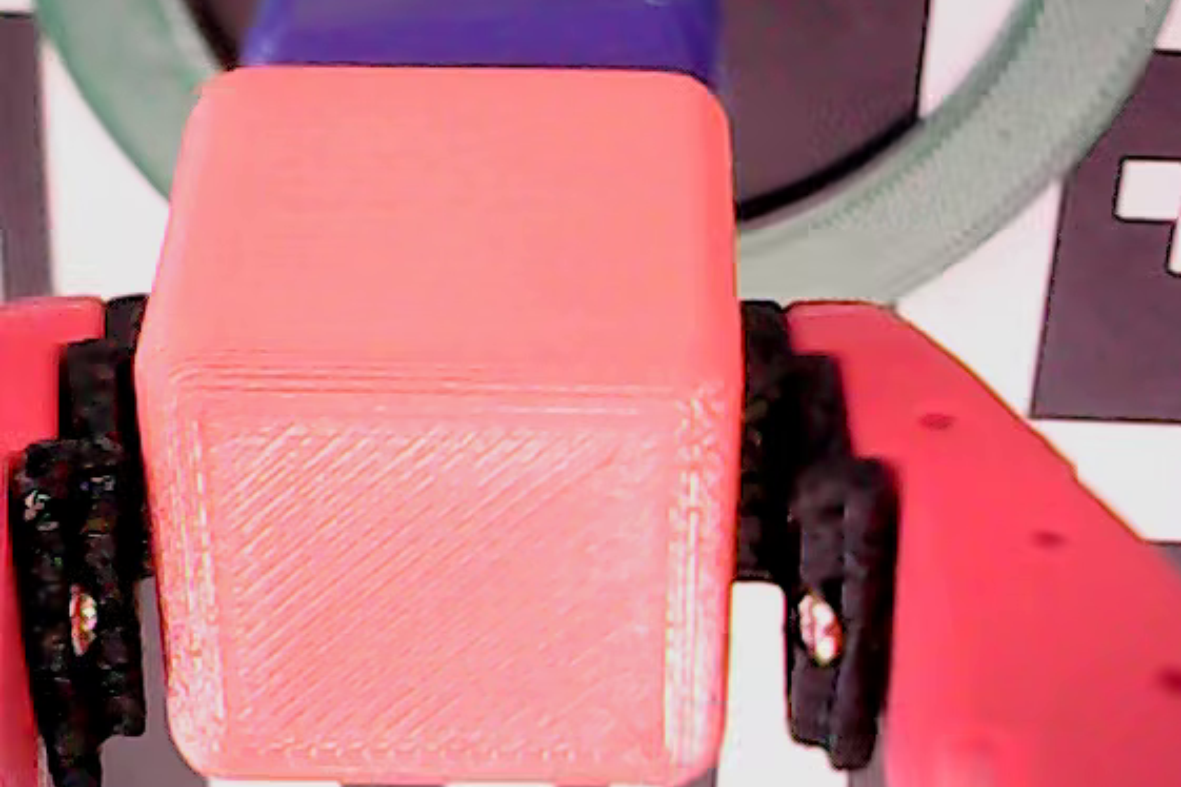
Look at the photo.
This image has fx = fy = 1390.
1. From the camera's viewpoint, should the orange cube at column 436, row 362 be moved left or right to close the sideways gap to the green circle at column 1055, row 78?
Right.
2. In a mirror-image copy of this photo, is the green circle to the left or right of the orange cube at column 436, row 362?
Left.
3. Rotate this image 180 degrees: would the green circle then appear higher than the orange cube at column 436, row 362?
No.
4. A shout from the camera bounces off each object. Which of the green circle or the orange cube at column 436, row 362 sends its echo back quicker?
The orange cube.
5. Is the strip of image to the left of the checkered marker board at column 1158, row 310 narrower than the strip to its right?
No.
